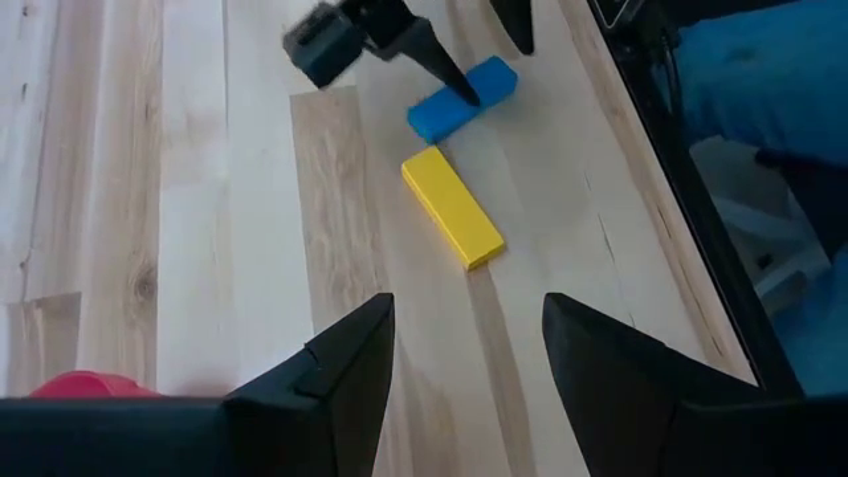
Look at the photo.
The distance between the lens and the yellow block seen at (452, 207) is 24.8 centimeters.
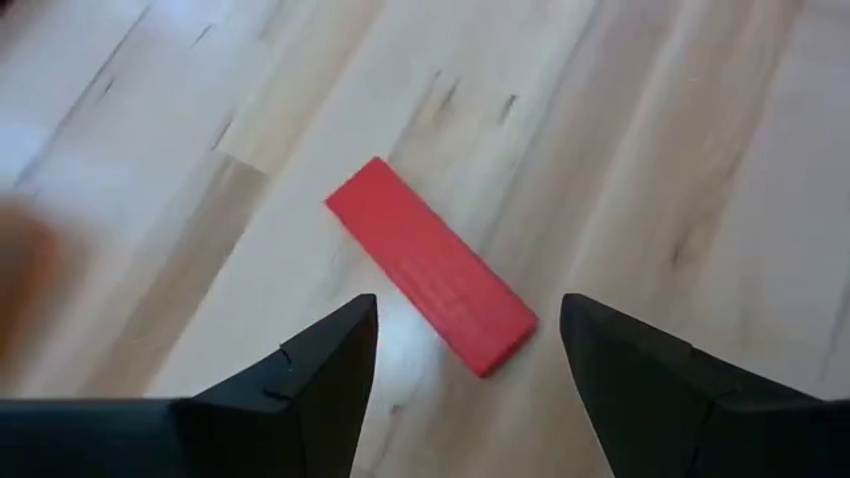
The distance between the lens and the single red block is 15.7 centimeters.
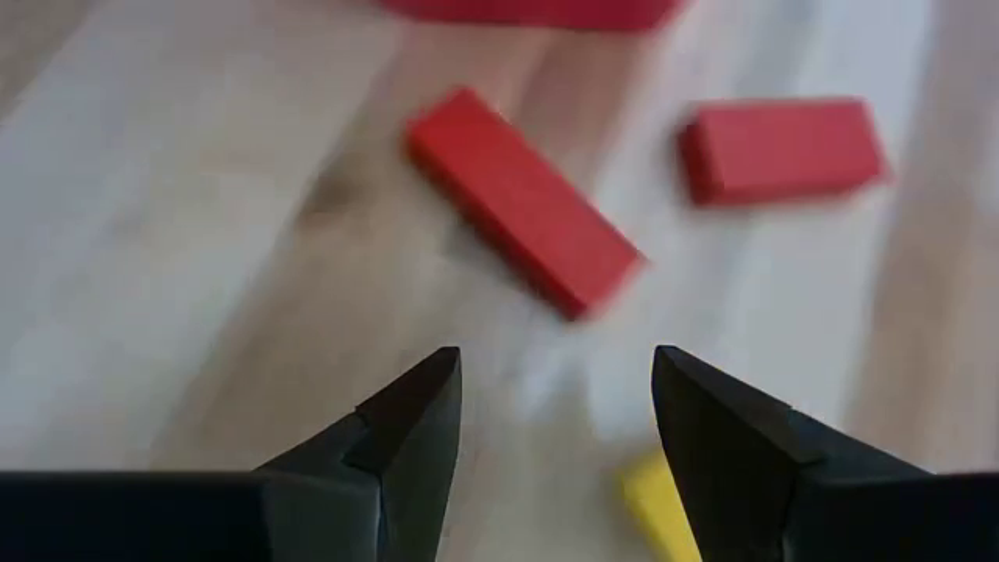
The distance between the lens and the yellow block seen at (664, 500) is 12.8 centimeters.
